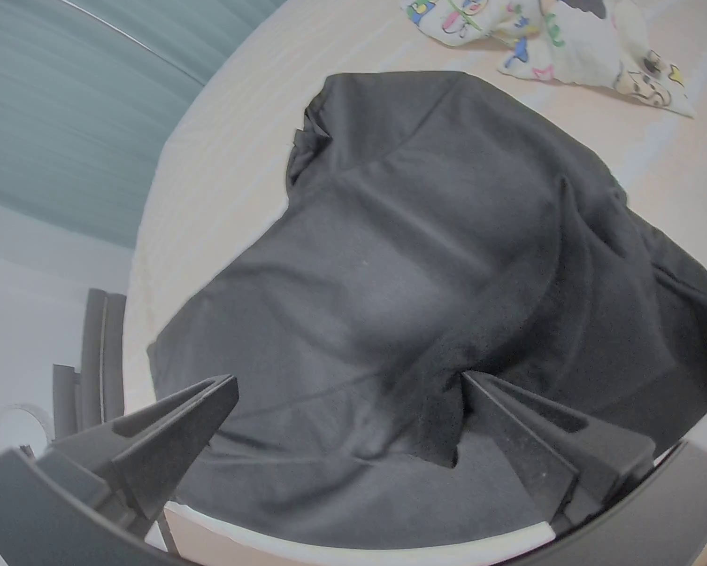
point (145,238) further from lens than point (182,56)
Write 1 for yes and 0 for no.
0
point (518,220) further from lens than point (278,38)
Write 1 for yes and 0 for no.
0
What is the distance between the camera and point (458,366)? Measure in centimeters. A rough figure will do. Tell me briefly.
In camera coordinates, point (458,366) has a depth of 11 cm.
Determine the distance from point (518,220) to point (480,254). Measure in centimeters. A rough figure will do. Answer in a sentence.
A string stretched from point (518,220) to point (480,254) would measure 3 cm.
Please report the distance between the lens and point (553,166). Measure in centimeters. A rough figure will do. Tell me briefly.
The camera's distance to point (553,166) comes out to 10 cm.
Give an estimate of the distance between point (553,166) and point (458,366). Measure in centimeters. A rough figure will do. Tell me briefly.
Between point (553,166) and point (458,366), the distance is 12 cm.
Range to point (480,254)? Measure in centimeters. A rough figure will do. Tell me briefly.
Point (480,254) appears at a camera distance of 12 cm.
